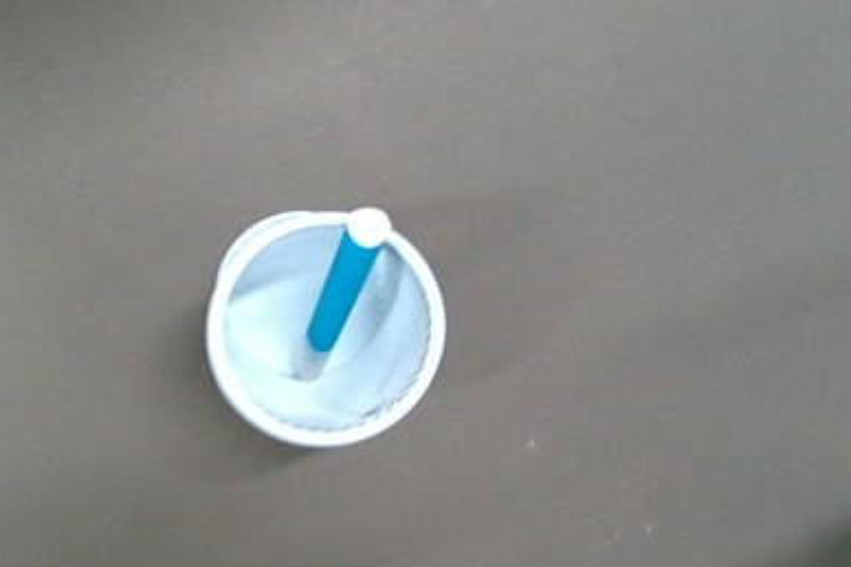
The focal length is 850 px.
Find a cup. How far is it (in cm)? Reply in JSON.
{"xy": [381, 368], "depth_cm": 37.6}
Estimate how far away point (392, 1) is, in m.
0.395
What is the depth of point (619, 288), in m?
0.438
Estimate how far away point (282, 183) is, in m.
0.404
